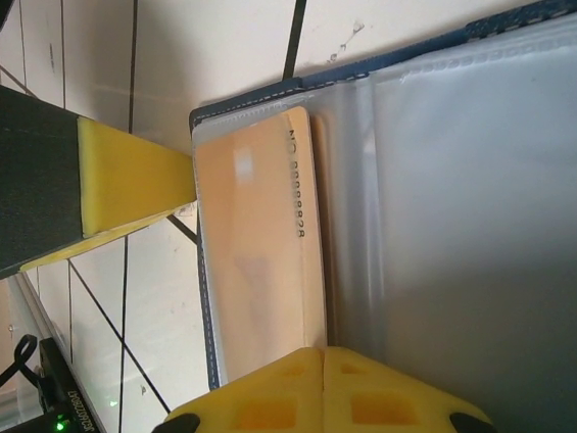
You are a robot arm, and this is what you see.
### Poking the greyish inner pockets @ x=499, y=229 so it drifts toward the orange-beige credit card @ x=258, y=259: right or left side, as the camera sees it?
right

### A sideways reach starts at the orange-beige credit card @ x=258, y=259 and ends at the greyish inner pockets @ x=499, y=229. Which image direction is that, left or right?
right

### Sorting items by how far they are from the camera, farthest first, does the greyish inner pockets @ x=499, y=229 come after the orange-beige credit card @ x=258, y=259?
yes

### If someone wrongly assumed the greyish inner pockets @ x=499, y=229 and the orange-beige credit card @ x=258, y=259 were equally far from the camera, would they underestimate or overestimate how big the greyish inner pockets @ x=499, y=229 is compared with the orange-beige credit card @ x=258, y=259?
overestimate

